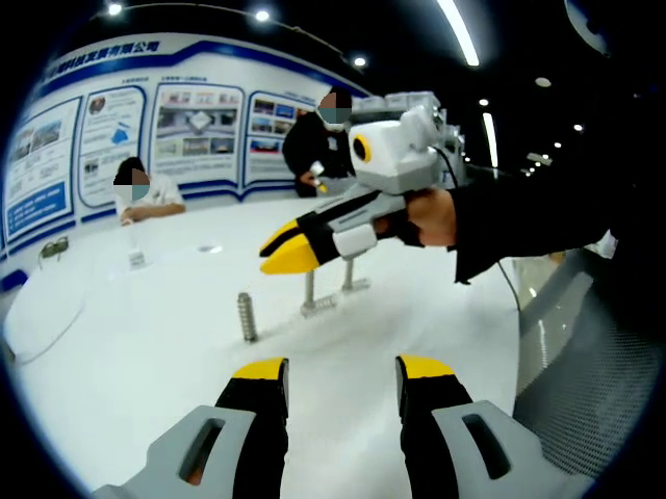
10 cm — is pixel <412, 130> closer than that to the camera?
no
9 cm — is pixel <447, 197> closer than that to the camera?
no
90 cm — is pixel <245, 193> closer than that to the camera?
no
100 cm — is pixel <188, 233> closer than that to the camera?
yes
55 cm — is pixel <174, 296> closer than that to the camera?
yes
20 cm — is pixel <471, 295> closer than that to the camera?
no
